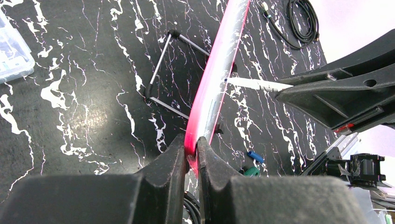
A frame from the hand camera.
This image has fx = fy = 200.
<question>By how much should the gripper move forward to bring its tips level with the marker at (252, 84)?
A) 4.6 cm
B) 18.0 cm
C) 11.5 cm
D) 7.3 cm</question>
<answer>D</answer>
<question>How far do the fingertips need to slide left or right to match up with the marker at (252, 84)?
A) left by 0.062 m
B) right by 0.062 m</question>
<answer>B</answer>
